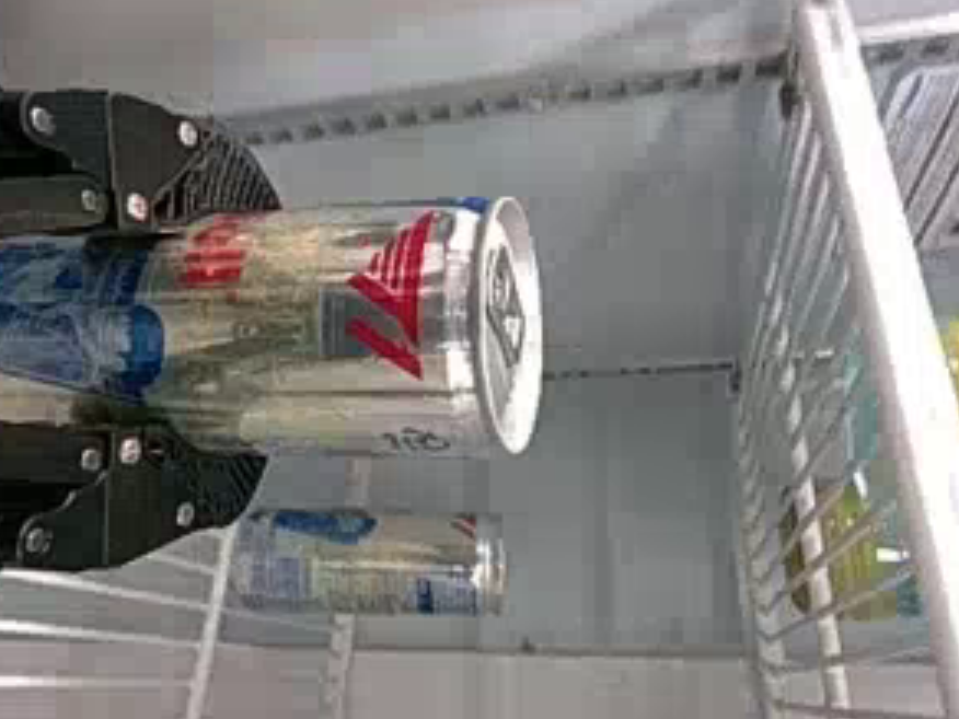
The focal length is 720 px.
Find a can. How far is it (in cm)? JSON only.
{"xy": [359, 563], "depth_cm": 35.0}
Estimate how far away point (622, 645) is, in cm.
47.6
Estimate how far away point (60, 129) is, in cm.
12.5
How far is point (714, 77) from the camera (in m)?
0.27
